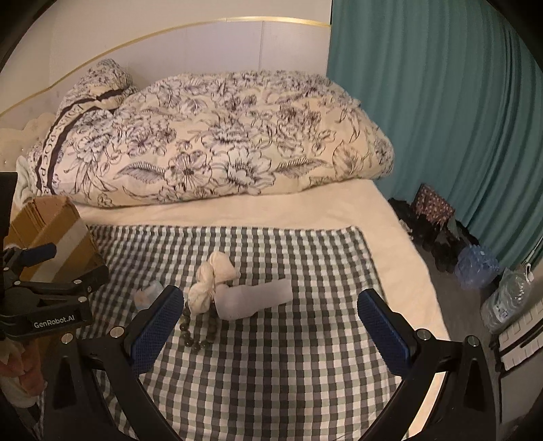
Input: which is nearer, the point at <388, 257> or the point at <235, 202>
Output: It looks like the point at <388, 257> is nearer.
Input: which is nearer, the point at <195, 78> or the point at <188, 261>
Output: It looks like the point at <188, 261> is nearer.
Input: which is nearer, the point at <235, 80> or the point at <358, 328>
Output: It looks like the point at <358, 328> is nearer.
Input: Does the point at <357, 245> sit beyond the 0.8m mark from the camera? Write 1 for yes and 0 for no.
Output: 0
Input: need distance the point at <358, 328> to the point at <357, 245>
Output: About 0.144m apart.
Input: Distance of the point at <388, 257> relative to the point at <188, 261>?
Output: It comes to 0.343m.
